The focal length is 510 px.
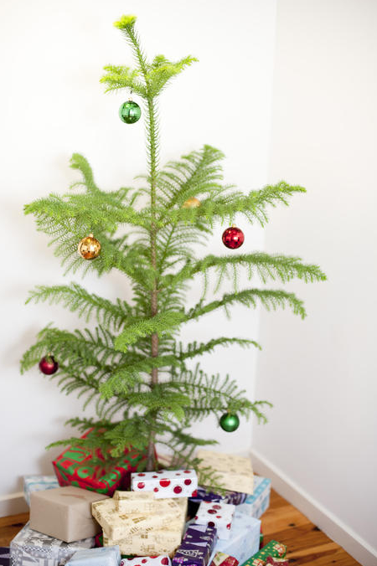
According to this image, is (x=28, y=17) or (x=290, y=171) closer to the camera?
(x=28, y=17)

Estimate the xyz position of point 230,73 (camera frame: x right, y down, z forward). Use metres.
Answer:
(0.18, -0.90, 2.19)

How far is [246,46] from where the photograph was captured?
86.7 inches

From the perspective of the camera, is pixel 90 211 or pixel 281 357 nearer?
pixel 90 211

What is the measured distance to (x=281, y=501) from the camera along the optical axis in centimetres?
225

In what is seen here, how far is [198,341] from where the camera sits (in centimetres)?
234

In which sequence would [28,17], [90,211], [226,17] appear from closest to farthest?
[90,211], [28,17], [226,17]

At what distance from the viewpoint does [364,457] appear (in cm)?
186

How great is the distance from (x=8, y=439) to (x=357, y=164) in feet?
5.62

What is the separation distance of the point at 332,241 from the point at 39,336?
1152mm

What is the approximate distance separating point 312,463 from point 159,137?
1.47 meters

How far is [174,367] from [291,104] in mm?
1233

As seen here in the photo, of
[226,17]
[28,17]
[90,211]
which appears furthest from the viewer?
[226,17]

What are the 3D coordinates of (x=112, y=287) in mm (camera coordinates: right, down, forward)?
(-315, 19, 2114)

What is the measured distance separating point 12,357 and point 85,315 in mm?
322

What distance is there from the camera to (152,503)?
1624 millimetres

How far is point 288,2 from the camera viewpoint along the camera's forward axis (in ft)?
7.07

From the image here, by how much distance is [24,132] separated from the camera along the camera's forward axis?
188cm

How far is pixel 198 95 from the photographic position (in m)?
2.14

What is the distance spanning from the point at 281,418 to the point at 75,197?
1.46 meters

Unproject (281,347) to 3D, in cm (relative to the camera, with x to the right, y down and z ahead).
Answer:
(42, 29, 233)

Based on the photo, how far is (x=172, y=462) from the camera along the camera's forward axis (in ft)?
6.26

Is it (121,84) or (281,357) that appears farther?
(281,357)
